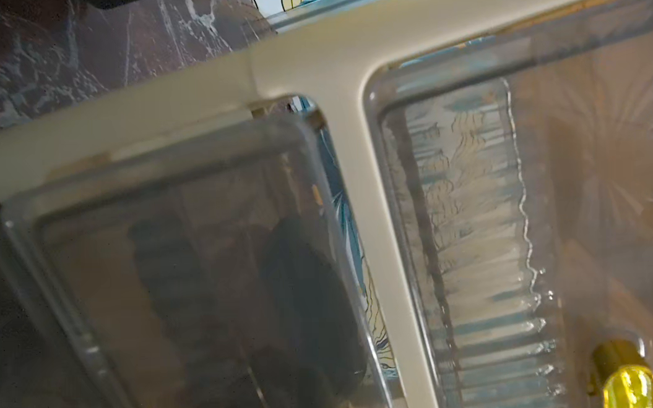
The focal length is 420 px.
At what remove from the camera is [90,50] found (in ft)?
0.906

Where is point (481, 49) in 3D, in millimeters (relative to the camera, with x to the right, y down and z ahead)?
(29, -27, 78)

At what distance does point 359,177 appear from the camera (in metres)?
0.086

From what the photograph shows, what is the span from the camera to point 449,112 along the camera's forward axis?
0.083 meters

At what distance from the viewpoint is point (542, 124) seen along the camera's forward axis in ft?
0.266

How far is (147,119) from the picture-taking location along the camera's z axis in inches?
3.65

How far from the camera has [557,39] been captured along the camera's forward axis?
0.075m

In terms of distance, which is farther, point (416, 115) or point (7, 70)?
point (7, 70)

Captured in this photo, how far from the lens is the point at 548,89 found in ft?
0.259

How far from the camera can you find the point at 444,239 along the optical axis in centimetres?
9.1

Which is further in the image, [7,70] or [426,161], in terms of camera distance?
[7,70]

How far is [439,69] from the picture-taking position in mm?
80

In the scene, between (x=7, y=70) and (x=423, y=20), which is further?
(x=7, y=70)

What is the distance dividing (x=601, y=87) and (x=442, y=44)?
1.24 inches

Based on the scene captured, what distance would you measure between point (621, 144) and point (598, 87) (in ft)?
0.038

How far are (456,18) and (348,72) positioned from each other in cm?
2.1

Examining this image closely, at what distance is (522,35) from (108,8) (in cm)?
30.1

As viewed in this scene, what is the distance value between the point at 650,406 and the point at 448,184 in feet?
0.219

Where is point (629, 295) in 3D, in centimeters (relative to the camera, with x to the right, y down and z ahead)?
(6.8, 1.9, 8.4)

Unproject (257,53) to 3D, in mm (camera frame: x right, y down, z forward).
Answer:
(-12, -26, 85)
